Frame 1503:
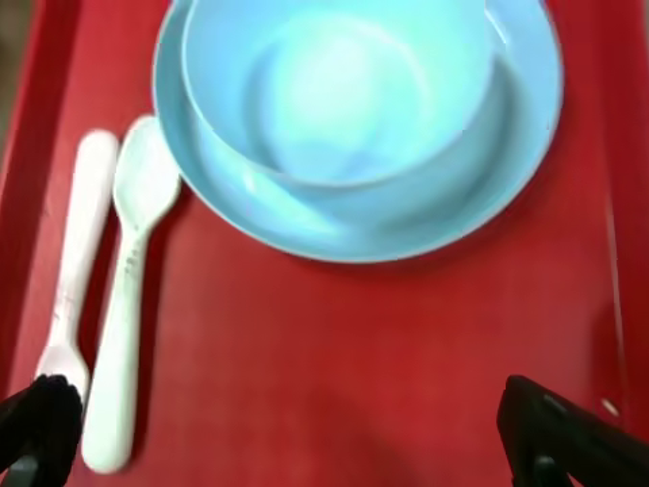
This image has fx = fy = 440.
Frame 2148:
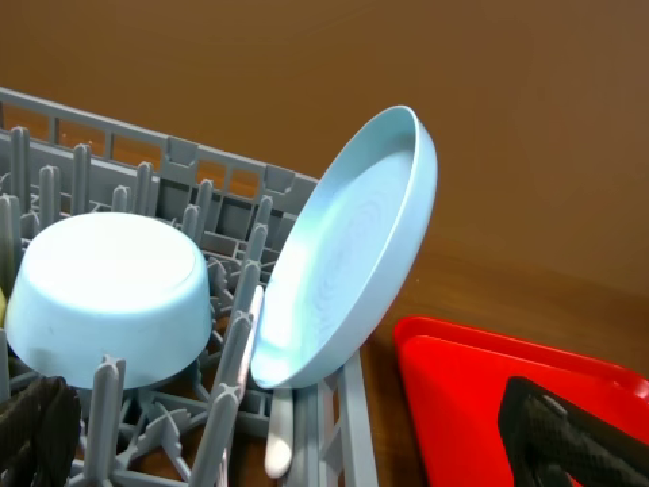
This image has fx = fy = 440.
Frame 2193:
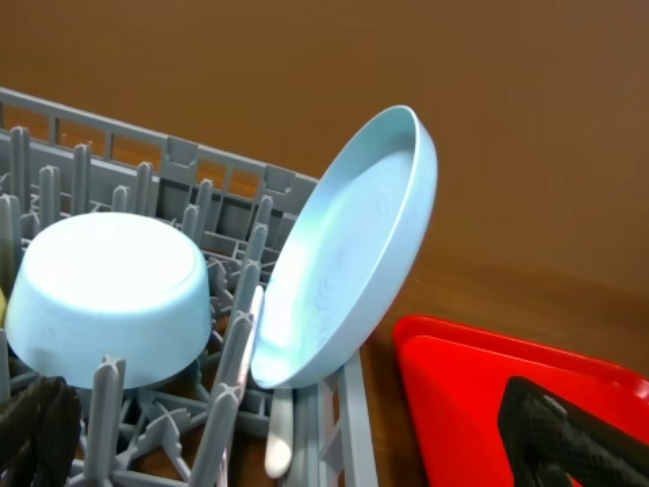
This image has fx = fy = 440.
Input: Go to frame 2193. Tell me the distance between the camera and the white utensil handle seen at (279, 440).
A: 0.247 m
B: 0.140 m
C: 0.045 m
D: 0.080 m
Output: A
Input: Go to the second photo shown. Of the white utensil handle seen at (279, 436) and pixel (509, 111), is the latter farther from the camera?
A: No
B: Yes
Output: B
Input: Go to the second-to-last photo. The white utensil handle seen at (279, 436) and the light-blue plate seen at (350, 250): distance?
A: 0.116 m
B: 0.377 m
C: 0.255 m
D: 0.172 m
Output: A
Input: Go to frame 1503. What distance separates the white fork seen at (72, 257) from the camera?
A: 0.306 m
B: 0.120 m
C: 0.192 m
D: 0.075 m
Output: C
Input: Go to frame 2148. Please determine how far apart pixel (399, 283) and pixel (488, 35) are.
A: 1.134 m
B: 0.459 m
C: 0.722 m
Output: B
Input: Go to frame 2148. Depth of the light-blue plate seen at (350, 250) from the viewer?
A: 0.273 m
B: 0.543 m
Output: A
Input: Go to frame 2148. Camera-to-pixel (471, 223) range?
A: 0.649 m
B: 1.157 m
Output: A
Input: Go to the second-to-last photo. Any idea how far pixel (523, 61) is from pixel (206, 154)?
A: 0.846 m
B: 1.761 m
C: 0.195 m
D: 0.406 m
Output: D
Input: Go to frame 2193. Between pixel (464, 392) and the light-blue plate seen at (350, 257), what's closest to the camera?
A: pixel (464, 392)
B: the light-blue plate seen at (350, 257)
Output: B
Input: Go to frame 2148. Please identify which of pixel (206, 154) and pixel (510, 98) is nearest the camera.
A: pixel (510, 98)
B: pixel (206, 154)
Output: B
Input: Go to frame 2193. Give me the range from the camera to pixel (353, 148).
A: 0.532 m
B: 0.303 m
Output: B
